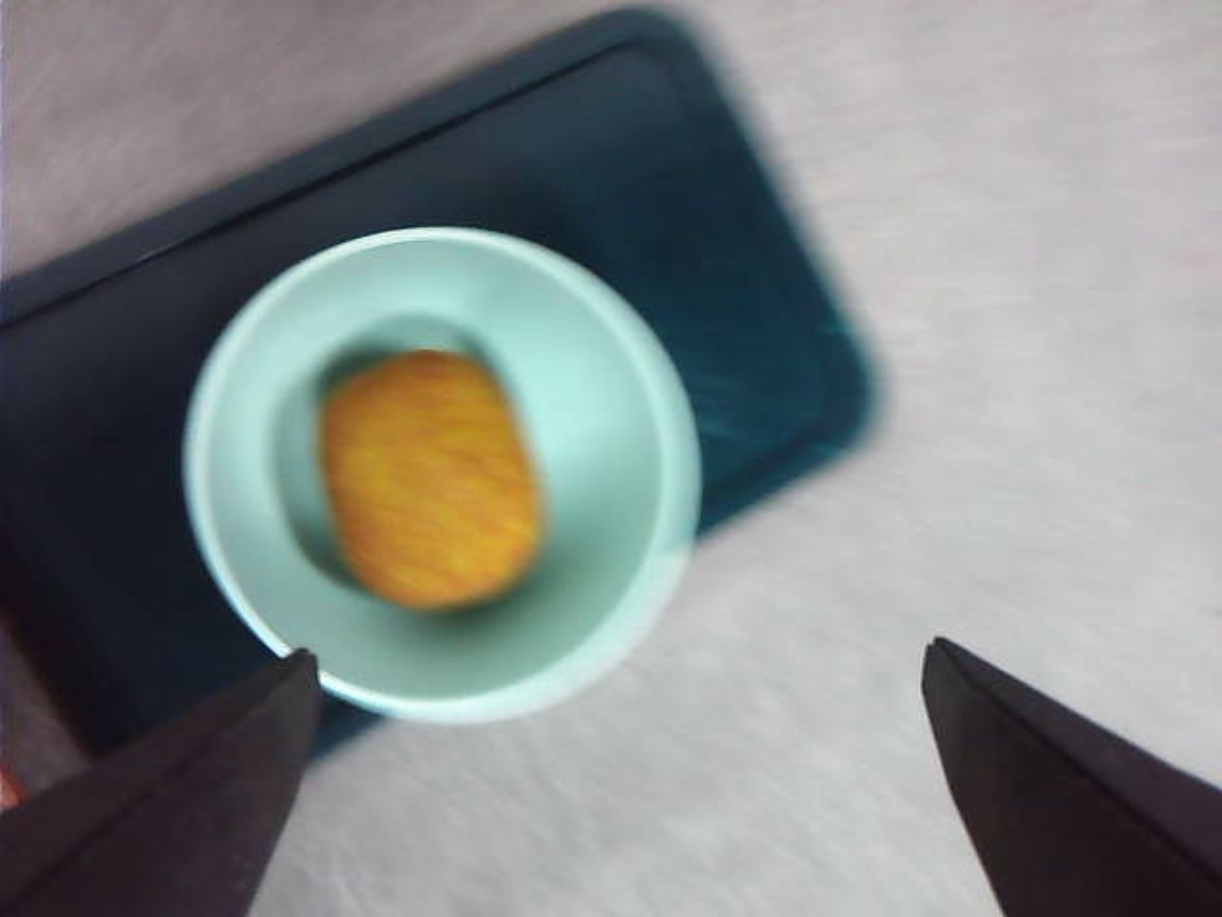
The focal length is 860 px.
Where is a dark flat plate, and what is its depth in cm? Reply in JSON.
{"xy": [726, 230], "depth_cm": 28.9}
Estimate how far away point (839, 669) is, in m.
0.294
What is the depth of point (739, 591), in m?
0.289
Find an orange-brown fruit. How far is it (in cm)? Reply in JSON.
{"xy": [430, 478], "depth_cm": 22.6}
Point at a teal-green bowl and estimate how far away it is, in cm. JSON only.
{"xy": [631, 383], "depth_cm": 23.2}
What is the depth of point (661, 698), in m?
0.283
